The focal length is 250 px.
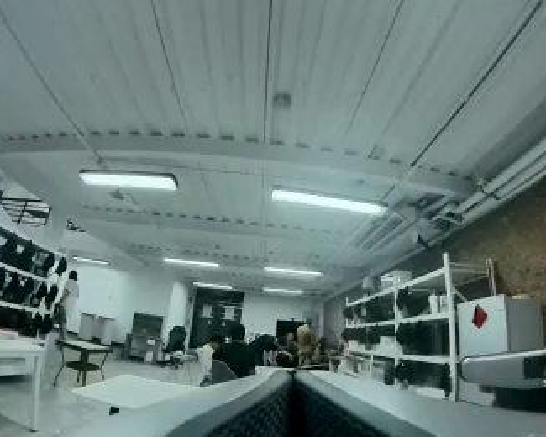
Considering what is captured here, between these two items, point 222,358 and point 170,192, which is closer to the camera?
point 222,358

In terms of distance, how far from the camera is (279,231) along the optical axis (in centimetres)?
417.7

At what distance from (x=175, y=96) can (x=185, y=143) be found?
0.492 meters

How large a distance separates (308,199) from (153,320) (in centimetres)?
417.6

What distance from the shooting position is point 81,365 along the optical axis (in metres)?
2.677

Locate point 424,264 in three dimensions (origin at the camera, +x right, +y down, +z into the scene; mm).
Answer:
(2265, 651, 3402)

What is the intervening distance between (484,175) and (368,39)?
80.92 inches

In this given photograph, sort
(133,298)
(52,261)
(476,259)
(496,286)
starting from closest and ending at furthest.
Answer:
(496,286) < (476,259) < (52,261) < (133,298)

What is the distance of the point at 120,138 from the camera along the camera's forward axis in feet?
7.933

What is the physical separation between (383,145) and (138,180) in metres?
2.465

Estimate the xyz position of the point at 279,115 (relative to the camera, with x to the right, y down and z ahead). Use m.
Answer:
(0.053, -0.884, 2.125)

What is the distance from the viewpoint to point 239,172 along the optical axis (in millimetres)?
2933

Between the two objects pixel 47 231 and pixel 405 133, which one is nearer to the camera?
pixel 405 133

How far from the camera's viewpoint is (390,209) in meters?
3.004

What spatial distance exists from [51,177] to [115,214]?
4.045 feet

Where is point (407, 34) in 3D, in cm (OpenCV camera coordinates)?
(82.6, -119.5, 133.9)

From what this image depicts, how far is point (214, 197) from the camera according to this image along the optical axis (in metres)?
3.507

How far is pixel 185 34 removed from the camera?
1.523 m

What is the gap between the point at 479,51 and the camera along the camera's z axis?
4.176ft

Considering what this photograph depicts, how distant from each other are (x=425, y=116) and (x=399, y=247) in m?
2.527

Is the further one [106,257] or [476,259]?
[106,257]

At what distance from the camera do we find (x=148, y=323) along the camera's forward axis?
4.632 meters

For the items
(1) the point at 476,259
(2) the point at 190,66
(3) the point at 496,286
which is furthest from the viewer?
(1) the point at 476,259
